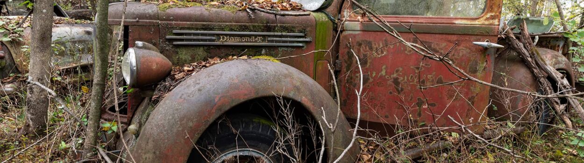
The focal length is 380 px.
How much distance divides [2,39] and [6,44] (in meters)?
1.17

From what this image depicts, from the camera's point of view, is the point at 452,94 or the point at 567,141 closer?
the point at 452,94

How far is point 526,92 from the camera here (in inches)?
99.7

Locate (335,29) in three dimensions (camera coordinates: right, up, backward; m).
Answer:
(0.35, 0.42, -3.04)

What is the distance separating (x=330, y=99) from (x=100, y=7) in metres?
1.63

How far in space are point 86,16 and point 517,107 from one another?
8.42 meters

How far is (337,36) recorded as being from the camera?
9.89ft

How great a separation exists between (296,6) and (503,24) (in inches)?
78.6

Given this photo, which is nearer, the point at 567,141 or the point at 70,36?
the point at 567,141

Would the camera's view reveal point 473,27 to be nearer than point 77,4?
Yes

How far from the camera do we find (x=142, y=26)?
2594 mm

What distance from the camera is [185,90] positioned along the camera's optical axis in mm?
2125

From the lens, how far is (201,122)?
6.70 ft

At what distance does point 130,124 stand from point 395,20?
2139mm

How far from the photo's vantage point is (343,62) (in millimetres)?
3039

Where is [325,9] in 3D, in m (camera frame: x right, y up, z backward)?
(0.27, 0.58, -3.03)

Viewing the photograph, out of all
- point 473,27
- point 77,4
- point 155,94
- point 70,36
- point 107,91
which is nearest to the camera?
point 155,94

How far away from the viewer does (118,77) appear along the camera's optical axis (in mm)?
3287

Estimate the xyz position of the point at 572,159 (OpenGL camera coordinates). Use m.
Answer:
(2.58, -0.72, -3.46)

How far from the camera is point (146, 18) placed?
8.54 feet

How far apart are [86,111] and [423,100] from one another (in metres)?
2.80

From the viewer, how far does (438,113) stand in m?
3.01

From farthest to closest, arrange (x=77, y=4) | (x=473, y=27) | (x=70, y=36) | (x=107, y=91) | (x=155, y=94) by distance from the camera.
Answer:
(x=77, y=4)
(x=70, y=36)
(x=107, y=91)
(x=473, y=27)
(x=155, y=94)
